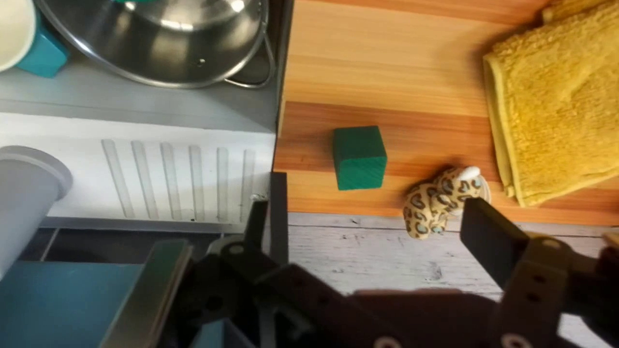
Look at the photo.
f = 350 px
### How wide do my fingers need to spread to hold the green block? Give it in centimetres.
3.2 centimeters, roughly.

### Say which is more distant from the camera: the leopard-print toy or the green block.
The leopard-print toy is deeper.

### What's the as-the-crow-flies distance from the leopard-print toy at (420, 210) to the green block at (360, 157)? Give it in centimetres.
Around 7.7 centimeters.

### What depth would a depth sensor at the camera report for the folded yellow towel? Give it in centimetres.
Estimated at 20.6 centimeters.

